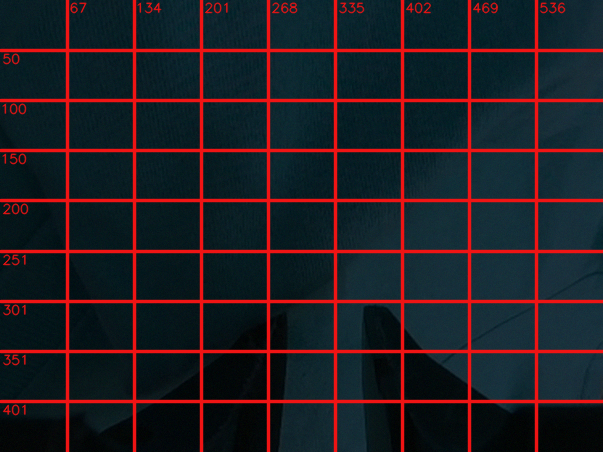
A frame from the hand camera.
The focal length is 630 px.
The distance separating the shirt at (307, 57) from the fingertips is 62 mm.
